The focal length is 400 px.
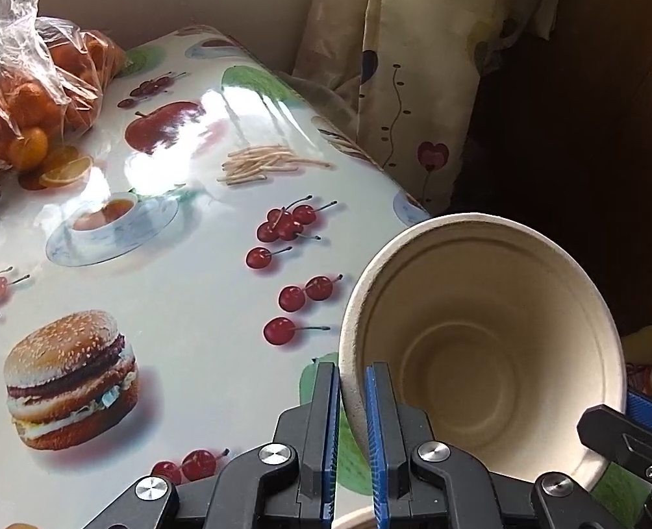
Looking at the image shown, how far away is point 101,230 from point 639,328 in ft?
3.296

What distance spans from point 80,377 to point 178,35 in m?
0.463

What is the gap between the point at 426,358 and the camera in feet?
0.575

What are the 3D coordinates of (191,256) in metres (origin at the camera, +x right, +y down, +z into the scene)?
(-0.094, -0.006, 0.268)

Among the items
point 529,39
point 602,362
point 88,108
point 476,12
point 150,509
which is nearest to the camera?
point 150,509

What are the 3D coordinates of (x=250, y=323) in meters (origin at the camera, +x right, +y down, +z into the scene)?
(-0.047, 0.037, 0.246)

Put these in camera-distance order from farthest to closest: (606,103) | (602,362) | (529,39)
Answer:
1. (529,39)
2. (606,103)
3. (602,362)

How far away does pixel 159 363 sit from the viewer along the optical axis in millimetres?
219

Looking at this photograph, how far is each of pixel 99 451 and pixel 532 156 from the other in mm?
935

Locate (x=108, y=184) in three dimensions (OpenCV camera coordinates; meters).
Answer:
(-0.183, -0.067, 0.295)

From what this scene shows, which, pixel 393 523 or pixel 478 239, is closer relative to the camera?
pixel 393 523

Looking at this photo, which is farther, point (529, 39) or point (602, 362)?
point (529, 39)

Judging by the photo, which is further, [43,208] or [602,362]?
[43,208]

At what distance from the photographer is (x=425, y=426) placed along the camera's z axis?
0.089 m

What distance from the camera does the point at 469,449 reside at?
0.160 meters

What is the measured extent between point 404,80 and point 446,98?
0.189 ft

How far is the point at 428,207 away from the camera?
1.789 ft

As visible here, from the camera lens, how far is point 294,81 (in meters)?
0.664

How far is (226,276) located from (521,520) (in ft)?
0.766

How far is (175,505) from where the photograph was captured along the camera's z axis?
0.064 meters

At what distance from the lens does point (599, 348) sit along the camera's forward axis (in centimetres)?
14.7

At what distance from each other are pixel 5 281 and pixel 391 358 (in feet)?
0.889

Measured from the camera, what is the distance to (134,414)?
0.197 meters
